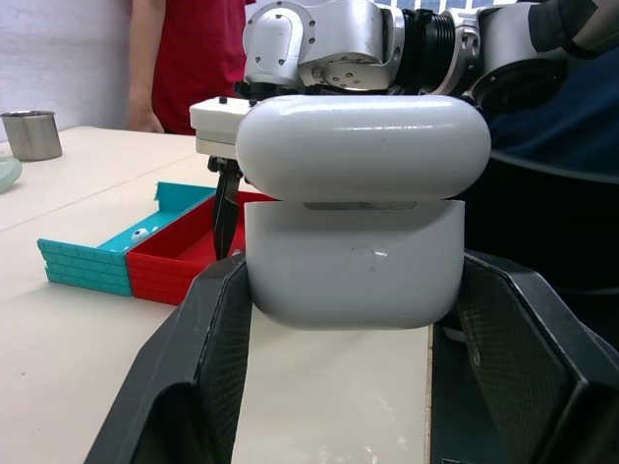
what depth is the point at (331, 160) at
Reply in plain English.
Answer:
7.2 cm, roughly.
Is the point at (532, 359) nearer the camera than the point at (69, 273) is? (Y/N)
Answer:
Y
Taking the point at (383, 216) as the reference, how far behind it is the point at (490, 92) in depth? Reply in plain English.
Answer:
21.1 cm, approximately.
Is the point at (422, 110) or the point at (305, 25) the nearer one? Reply in plain English.
Answer:
Pretty sure it's the point at (422, 110).
Straight-line distance, the point at (532, 359) to the point at (383, 216)? Reply in plain English.
Answer:
About 3.8 cm, straight-line.
